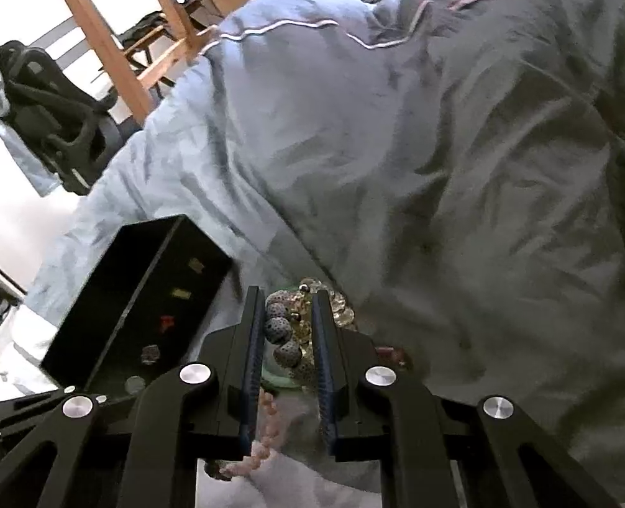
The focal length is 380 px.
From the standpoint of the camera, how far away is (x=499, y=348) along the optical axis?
17.0 cm

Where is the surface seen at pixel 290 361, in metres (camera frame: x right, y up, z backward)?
(-0.007, -0.035, -0.121)

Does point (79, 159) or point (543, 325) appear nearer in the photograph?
point (543, 325)

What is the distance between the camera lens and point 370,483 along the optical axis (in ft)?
0.583

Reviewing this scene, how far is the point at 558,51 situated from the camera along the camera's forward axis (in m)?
0.222

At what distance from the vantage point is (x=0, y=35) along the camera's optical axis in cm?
144.2

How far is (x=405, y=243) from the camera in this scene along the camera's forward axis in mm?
228

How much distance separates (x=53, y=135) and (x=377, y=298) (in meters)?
1.547

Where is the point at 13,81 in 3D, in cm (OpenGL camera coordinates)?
(-111.9, 61.3, -100.2)

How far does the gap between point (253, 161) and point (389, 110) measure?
0.460 feet

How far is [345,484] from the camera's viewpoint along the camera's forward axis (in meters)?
0.185

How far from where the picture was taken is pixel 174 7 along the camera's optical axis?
29.92 inches

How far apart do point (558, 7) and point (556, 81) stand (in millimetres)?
171

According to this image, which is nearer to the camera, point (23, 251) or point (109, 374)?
point (109, 374)

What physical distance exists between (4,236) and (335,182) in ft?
7.033

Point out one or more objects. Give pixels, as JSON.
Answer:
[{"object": "pink bead strand", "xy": [263, 451]}]

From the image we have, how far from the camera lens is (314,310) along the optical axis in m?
0.111
